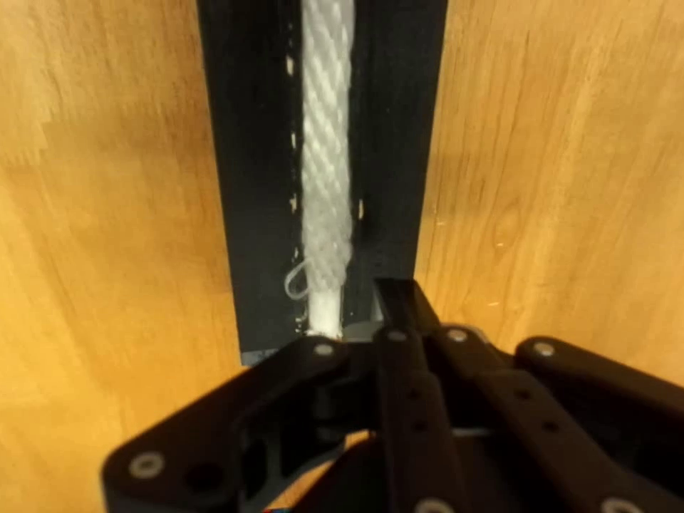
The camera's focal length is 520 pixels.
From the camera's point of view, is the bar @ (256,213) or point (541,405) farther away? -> The farther one is the bar @ (256,213).
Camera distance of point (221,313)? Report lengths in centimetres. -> 26.5 centimetres from the camera.
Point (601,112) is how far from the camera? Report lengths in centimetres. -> About 23.8 centimetres from the camera.
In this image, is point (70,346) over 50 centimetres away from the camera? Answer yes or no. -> No
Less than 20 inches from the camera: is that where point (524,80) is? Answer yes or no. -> Yes
